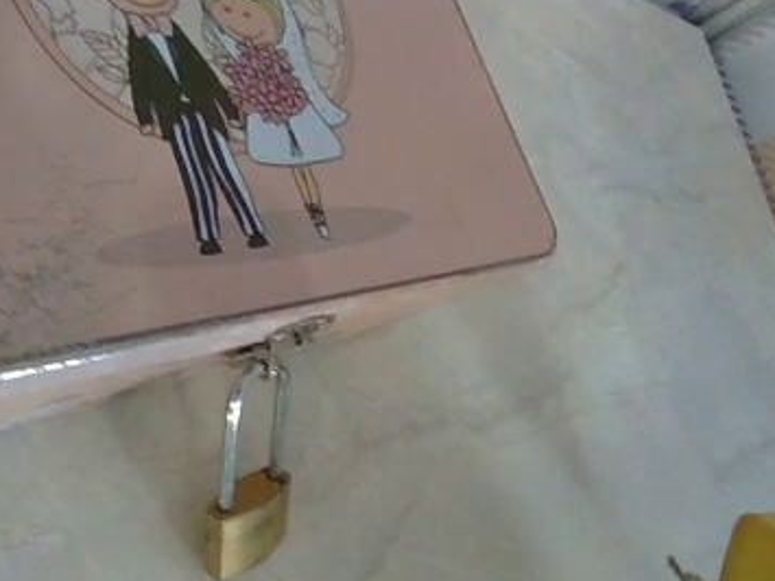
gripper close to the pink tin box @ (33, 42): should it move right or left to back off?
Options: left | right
right

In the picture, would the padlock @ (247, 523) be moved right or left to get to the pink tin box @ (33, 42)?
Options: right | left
left

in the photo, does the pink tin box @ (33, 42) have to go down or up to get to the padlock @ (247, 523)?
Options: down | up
down

